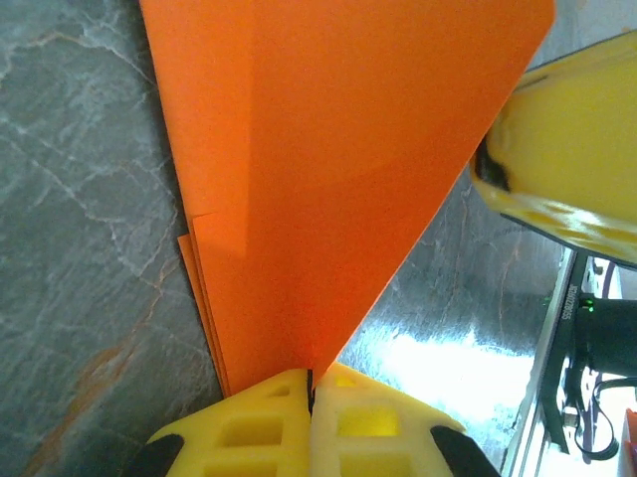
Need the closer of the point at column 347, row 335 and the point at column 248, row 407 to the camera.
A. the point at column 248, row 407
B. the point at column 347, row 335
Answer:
A
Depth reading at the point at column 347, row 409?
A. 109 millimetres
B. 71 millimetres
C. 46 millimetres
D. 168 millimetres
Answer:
B
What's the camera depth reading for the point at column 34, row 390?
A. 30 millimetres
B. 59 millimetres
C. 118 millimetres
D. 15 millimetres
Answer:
B
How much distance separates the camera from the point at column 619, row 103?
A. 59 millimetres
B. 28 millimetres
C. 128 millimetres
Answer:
A
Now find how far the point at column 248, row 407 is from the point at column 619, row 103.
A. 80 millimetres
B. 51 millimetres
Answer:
A
